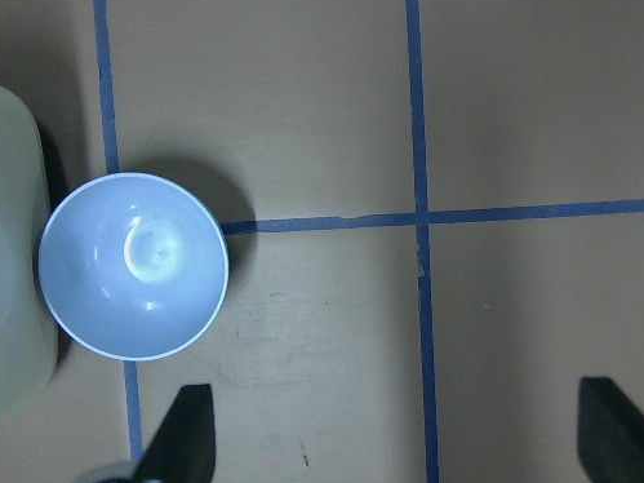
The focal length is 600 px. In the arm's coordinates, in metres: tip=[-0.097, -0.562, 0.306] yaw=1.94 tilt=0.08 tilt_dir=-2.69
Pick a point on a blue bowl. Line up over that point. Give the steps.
Blue bowl: pixel (133, 253)
Going straight down, the gripper lands at: (367, 239)
Error right in the picture ~ -0.184 m
Error up in the picture ~ -0.008 m
Picture right, in the arm's axes = (cos(yaw), sin(yaw)) = (cos(1.94), sin(1.94)) = (-0.361, 0.933)
Picture up, in the arm's axes = (-sin(yaw), cos(yaw)) = (-0.933, -0.361)
Move = error right * picture right + error up * picture up = -0.184 * (-0.361, 0.933) + (-0.008) * (-0.933, -0.361) = (0.074, -0.169) m
Goal = tip + move = (-0.097, -0.562) + (0.074, -0.169) = (-0.023, -0.731) m
Distance to move = sqrt(0.074**2 + (-0.169)**2) = 0.184 m
Lined up to begin with (within 0.02 m)? 0.184 >= 0.02, so no
